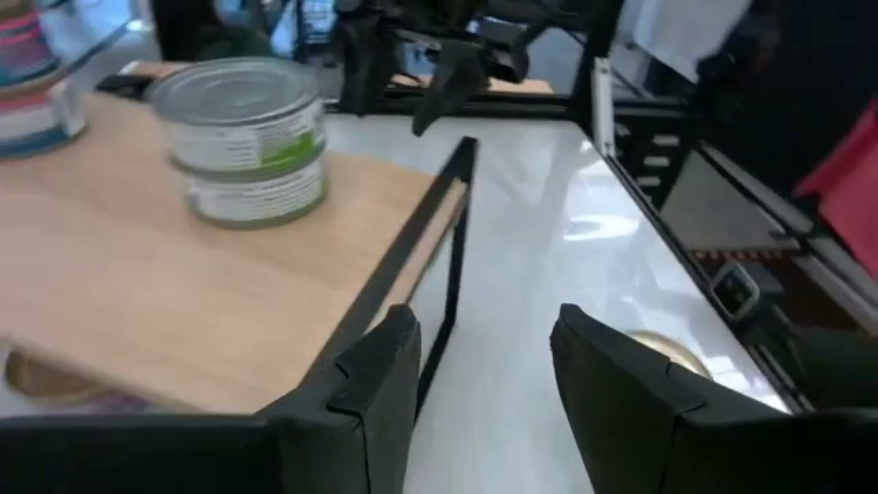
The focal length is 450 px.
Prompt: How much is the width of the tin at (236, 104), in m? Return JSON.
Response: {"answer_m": 0.078}

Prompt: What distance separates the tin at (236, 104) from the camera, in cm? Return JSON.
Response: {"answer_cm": 22.4}

